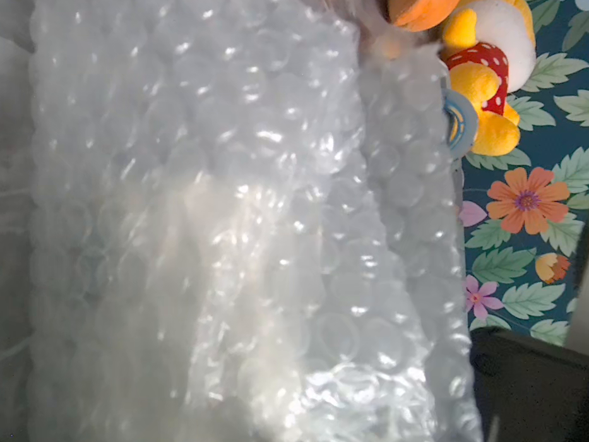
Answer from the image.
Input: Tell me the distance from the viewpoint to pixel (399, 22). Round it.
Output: Approximately 15 in.
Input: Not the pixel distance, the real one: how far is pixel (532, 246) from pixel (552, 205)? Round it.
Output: Approximately 2 in.
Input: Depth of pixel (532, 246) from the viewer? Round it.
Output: Approximately 28 in.
